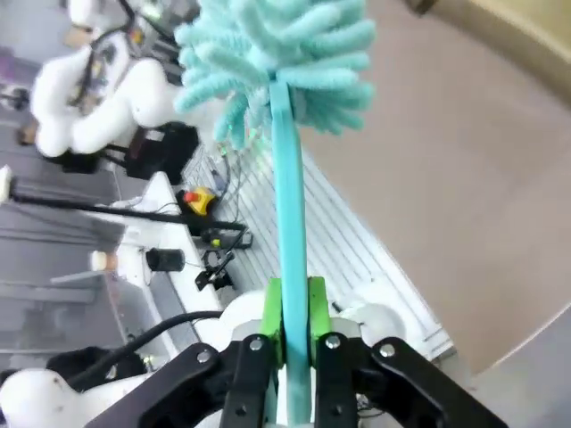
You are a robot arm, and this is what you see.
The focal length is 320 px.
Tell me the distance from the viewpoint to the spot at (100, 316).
3.082 m

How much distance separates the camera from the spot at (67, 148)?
0.826 m

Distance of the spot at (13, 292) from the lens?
2.362 m

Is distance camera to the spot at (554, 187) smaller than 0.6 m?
Yes

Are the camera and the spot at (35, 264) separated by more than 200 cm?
Yes

